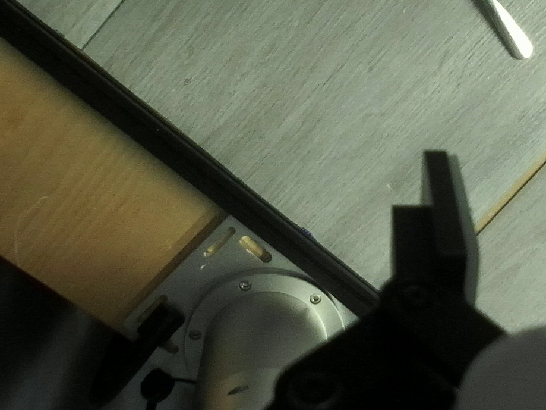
Distance from point (426, 218) to point (188, 361)? I need it in centimetres. -> 43.4 cm
Between point (52, 15) and point (216, 328), how far is it? I need it in centimetres. -> 24.5 cm
Guess how far point (396, 186) is from the lens. I need it in centimetres. -> 49.1 cm
I want the one farther from the camera, point (426, 218) or point (52, 15). -> point (52, 15)
How far back from the lens is point (366, 254)? I need it in centimetres. -> 50.9 cm
What's the range from the camera to point (129, 294)? I need it in centimetres. -> 52.2 cm
i need the depth for point (216, 328)
I need it in centimetres. -> 49.0 cm
If I'm looking through this camera, how far away is point (188, 361)? I need it in centimetres. -> 53.2 cm
